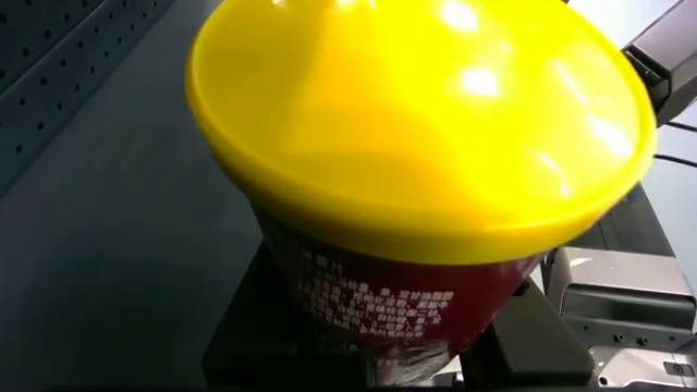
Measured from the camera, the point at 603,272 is 40 cm away.
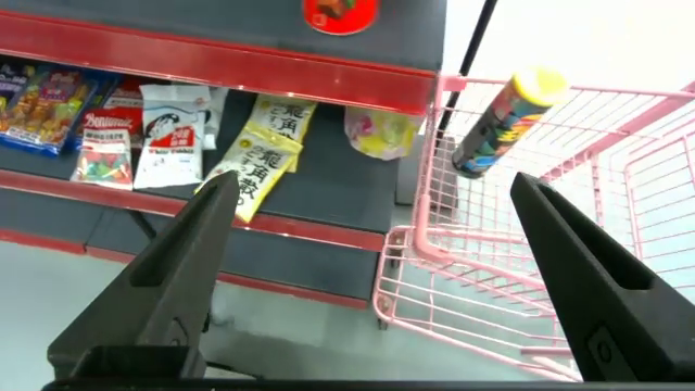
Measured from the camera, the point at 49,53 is 33 cm away.
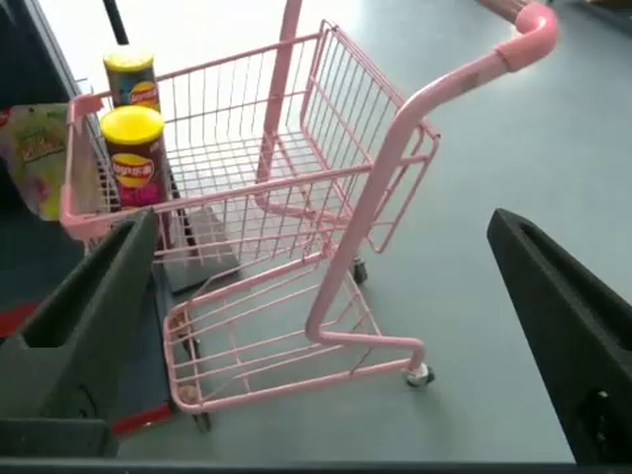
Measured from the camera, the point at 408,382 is 114 cm away.
